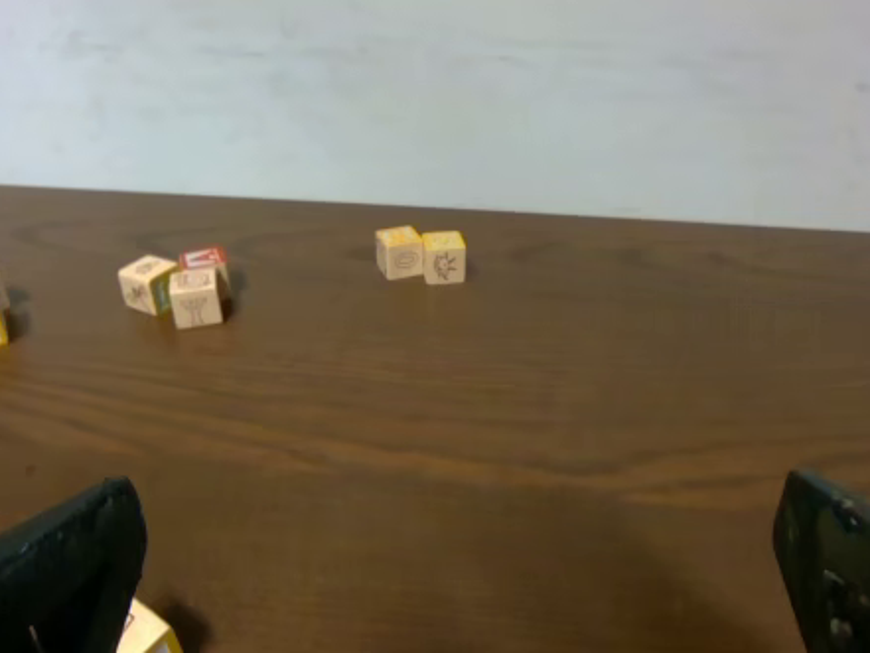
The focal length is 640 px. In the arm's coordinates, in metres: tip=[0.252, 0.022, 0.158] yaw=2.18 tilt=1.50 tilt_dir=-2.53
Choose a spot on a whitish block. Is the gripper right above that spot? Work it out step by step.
Whitish block: at (401, 249)
Spot straight below the gripper: below the picture
Gap right in the picture ~ -0.038 m
Gap up in the picture ~ 0.363 m
Picture right, in the arm's axes = (cos(yaw), sin(yaw)) = (cos(2.18), sin(2.18)) = (-0.572, 0.820)
Picture up, in the arm's axes = (-sin(yaw), cos(yaw)) = (-0.820, -0.572)
Move = gap right * picture right + gap up * picture up = -0.038 * (-0.572, 0.820) + 0.363 * (-0.820, -0.572) = (-0.276, -0.239) m
Target = tip + move = (0.252, 0.022) + (-0.276, -0.239) = (-0.024, -0.217) m
Distance to move = sqrt((-0.276)**2 + (-0.239)**2) = 0.365 m
Lined up (within 0.02 m)? 0.365 >= 0.02, so no
